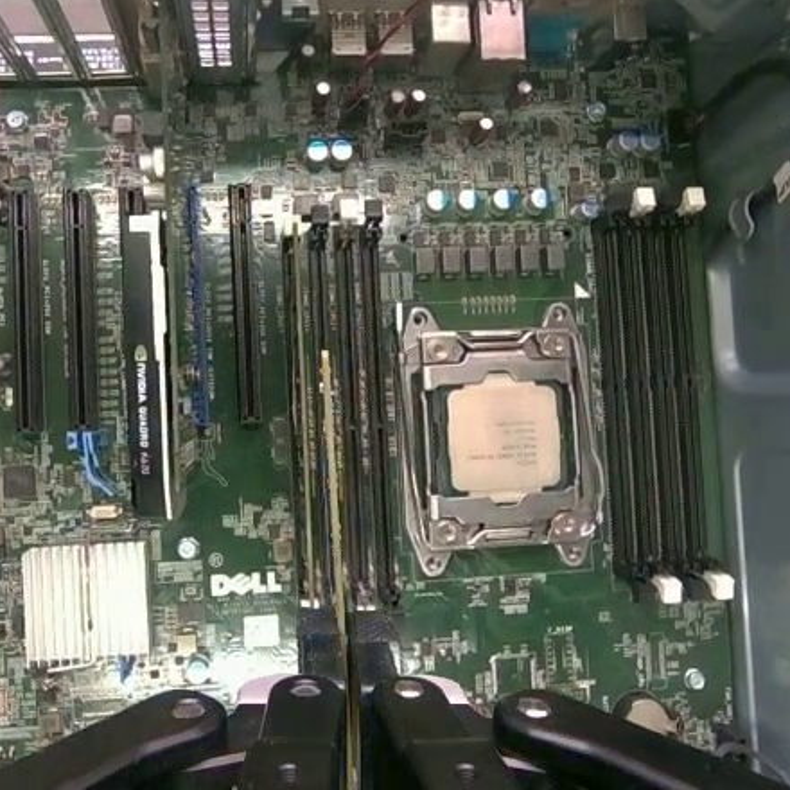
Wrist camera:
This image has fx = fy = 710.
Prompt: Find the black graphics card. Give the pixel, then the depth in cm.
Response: (x=149, y=361), 20.1 cm

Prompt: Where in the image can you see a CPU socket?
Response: (x=500, y=440)

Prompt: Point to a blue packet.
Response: I can't answer that: there isn't a blue packet in the photo.

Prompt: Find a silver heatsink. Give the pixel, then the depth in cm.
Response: (x=88, y=602), 25.6 cm

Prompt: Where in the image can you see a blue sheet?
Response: I can't see the blue sheet here.

